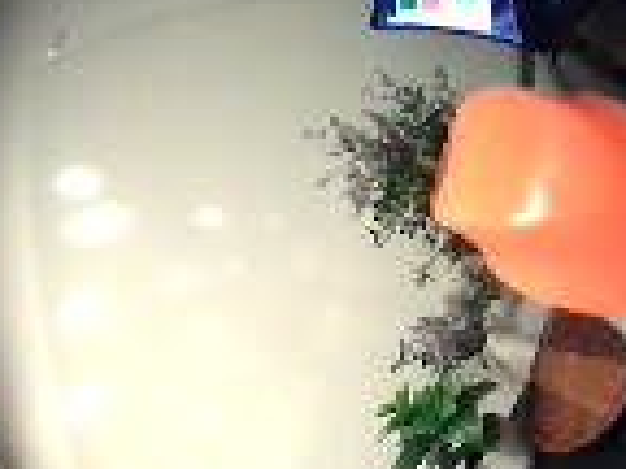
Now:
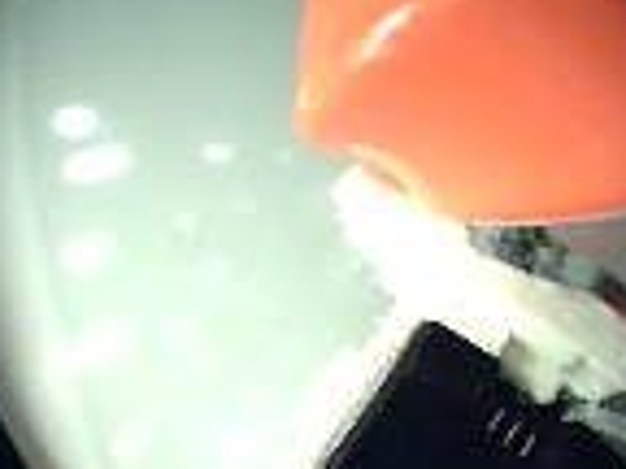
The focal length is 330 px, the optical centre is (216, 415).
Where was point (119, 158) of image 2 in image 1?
[121, 220]
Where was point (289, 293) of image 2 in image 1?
[273, 354]
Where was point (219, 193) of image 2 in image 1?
[211, 262]
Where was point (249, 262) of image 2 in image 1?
[237, 325]
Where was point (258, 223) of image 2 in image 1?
[245, 290]
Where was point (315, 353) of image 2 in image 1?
[298, 410]
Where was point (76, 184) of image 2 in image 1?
[75, 244]
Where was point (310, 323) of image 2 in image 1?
[293, 381]
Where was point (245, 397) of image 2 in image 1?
[233, 451]
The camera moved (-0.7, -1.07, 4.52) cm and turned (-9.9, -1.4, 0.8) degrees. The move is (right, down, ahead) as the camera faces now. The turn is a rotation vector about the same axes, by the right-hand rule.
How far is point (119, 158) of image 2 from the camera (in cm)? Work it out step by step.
Same point in image 1: (121, 220)
Lens distortion: too large to triangulate
Estimated depth ≈ 68.2 cm
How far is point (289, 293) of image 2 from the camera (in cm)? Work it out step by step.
Same point in image 1: (273, 354)
Lens distortion: small
With the camera's turn undone = (273, 354) rotated by (9.9, 1.4, -0.8) degrees = (283, 291)
Disparity in x = 283 − 289 = -6 px, too small to triangulate
Estimated depth ≈ 69.4 cm
